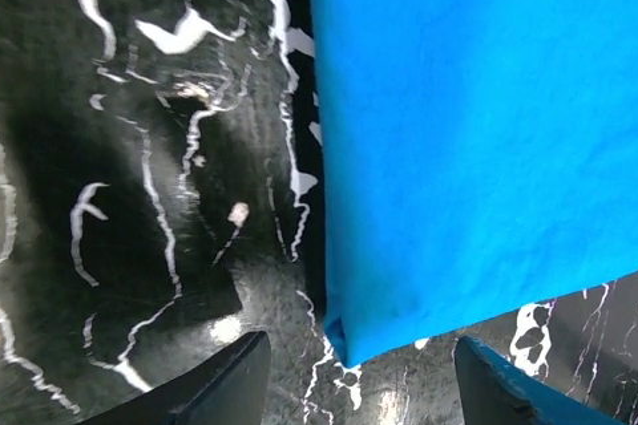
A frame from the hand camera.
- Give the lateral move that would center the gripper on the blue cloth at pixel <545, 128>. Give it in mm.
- 61 millimetres to the right
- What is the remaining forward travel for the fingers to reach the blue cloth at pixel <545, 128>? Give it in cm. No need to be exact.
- 7 centimetres
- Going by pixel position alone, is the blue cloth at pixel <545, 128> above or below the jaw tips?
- above
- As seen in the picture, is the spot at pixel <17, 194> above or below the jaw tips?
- above
